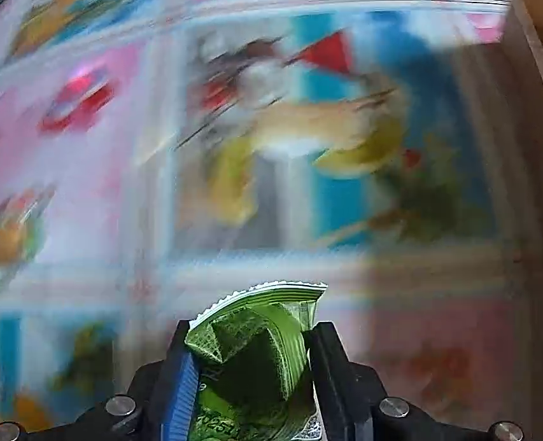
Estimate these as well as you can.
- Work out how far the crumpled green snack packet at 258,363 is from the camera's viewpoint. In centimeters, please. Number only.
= 10.0
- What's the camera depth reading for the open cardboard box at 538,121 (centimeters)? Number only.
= 12.7
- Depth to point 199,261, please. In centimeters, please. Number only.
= 14.6
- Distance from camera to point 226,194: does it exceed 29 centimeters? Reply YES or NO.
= NO
